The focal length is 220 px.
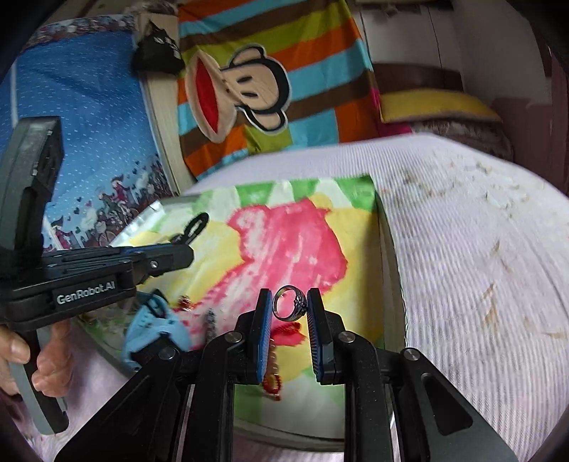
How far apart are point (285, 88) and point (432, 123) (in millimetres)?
885

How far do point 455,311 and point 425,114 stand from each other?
3.210 ft

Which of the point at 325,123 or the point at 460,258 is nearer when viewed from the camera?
the point at 460,258

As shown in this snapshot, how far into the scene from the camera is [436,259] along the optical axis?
0.493 ft

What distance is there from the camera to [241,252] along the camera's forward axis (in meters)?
0.233

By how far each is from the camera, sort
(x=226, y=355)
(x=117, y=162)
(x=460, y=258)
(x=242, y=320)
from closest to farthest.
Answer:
(x=226, y=355)
(x=242, y=320)
(x=460, y=258)
(x=117, y=162)

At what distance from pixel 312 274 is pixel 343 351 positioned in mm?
120

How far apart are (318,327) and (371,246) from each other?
5.24 inches

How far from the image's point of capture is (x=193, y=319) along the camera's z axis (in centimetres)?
17.0

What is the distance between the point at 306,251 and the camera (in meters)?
0.212

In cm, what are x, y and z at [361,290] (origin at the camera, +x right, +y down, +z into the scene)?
(6.0, 4.1, 16.3)

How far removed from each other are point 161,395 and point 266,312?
0.058 m

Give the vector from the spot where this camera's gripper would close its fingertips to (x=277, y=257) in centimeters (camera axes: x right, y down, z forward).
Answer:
(-0.9, -1.9, 8.6)

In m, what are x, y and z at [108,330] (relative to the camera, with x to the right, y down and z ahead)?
(-0.161, 0.082, 0.136)

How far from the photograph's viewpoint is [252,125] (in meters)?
1.123

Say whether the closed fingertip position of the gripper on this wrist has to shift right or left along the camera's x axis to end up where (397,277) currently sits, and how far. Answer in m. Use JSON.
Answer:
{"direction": "right", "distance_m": 0.075}

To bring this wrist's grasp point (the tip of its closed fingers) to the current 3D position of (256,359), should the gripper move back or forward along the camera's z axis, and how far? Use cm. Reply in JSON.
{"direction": "back", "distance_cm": 6.2}

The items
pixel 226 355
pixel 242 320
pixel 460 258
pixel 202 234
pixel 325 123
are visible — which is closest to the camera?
pixel 226 355

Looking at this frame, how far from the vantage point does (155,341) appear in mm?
116

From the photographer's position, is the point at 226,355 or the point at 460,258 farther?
the point at 460,258

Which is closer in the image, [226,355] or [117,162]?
[226,355]

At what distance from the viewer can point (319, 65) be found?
1.011 meters

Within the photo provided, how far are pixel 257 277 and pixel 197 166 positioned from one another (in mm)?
1276

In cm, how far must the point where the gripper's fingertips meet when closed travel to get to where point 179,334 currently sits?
8.2

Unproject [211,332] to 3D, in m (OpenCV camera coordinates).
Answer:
(-0.059, 0.075, 0.157)

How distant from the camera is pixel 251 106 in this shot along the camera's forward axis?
1.120m

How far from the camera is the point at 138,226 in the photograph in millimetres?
294
